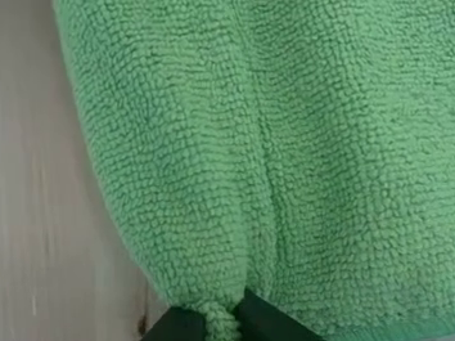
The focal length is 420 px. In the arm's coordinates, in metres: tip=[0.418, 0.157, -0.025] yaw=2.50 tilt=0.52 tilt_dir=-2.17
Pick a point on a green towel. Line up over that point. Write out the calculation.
Green towel: pixel (334, 139)
Going straight down, the gripper lands at: (214, 303)
Gap right in the picture ≈ 0.031 m
Gap up in the picture ≈ 0.042 m
Picture right, in the arm's axes = (cos(yaw), sin(yaw)) = (cos(2.50), sin(2.50)) = (-0.801, 0.598)
Picture up, in the arm's axes = (-sin(yaw), cos(yaw)) = (-0.598, -0.801)
Move = gap right × picture right + gap up × picture up = 0.031 × (-0.801, 0.598) + 0.042 × (-0.598, -0.801) = (-0.050, -0.015) m
New position = tip + move = (0.418, 0.157) + (-0.050, -0.015) = (0.368, 0.142) m
Length of the move = √((-0.050)² + (-0.015)²) = 0.052 m
Lined up before the move (within 0.02 m)? 0.052 ≥ 0.02, so no
